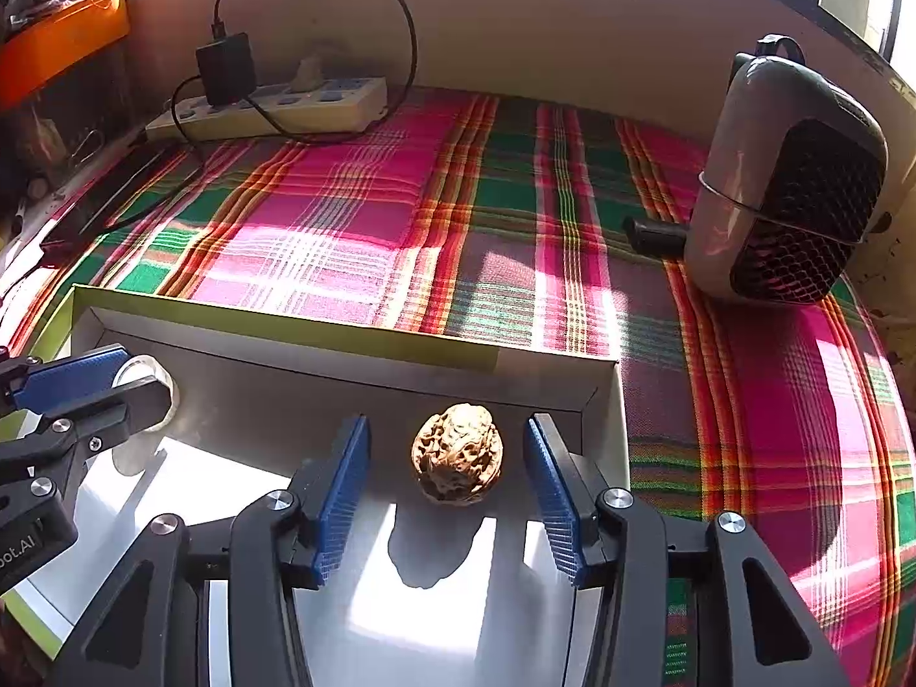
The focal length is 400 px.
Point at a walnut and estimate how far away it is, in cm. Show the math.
Location: (458, 454)
Endpoints: (415, 474), (500, 438)
Span in pixels = sqrt((500 - 415)**2 + (474 - 438)**2) = 92 px
True span ~ 2.6 cm
Depth = focal length * true span / span in pixels = 400 * 2.6 / 92 = 11.3 cm
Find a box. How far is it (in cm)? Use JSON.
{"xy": [343, 336], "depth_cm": 12.7}
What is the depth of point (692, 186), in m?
0.259
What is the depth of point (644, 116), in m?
0.331
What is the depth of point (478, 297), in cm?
17.8
